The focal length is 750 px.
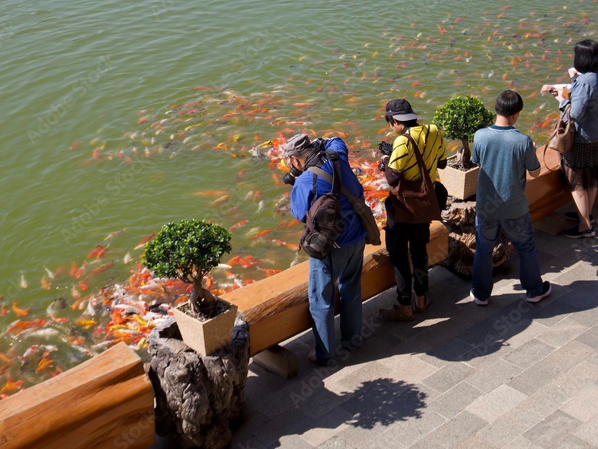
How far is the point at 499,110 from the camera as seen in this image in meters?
5.96

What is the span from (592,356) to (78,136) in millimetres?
8356

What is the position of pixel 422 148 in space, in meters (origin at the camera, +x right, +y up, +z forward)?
(0.97, 0.60, 5.95)

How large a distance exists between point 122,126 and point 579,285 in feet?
24.7

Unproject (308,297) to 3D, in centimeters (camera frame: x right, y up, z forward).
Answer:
(7, -58, 595)

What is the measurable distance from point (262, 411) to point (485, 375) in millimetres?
1723

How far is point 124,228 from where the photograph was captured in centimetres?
934

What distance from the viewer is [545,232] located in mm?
7839

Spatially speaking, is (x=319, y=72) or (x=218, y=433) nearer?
(x=218, y=433)

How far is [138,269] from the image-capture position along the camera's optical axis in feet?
28.0

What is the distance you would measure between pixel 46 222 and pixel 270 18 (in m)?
8.32

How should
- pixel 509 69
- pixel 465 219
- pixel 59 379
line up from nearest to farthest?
1. pixel 59 379
2. pixel 465 219
3. pixel 509 69

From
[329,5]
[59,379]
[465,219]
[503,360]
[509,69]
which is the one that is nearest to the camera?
[59,379]

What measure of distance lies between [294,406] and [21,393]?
1981 mm

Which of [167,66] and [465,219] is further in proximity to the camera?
[167,66]

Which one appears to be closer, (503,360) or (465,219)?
(503,360)

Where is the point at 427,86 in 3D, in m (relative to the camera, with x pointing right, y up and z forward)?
(2.18, 2.34, 12.87)

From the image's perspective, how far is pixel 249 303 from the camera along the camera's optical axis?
574 centimetres

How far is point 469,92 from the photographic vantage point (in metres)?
12.6

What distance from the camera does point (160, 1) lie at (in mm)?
17061

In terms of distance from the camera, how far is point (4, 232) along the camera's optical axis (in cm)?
932

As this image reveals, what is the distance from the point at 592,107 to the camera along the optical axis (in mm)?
7090

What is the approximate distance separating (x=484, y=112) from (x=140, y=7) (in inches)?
462
